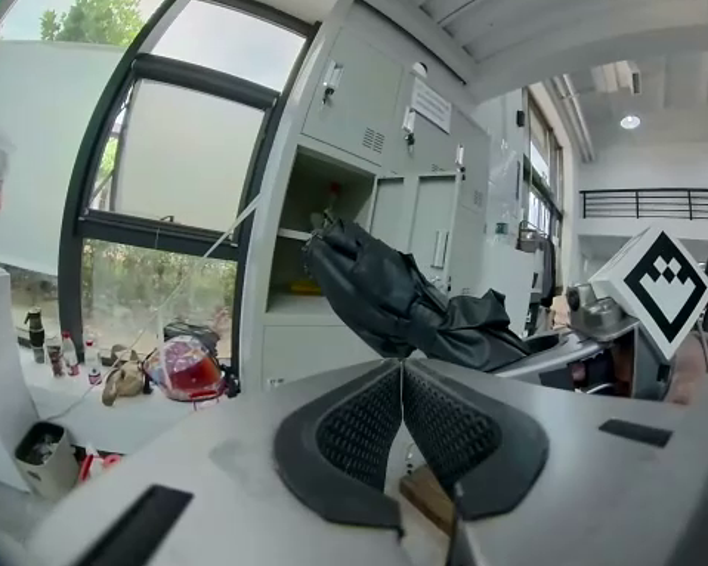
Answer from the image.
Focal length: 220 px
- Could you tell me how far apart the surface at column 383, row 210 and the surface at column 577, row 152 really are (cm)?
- 713.9 centimeters
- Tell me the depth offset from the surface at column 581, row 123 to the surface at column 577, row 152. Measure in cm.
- 83.9 centimeters
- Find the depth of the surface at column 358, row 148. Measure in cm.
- 56.2 centimeters
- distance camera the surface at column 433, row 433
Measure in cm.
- 8.2 centimeters
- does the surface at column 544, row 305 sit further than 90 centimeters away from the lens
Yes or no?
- Yes
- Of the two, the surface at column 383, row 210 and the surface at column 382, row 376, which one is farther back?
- The surface at column 383, row 210
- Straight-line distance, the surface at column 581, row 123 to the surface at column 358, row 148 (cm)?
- 630.0 centimeters
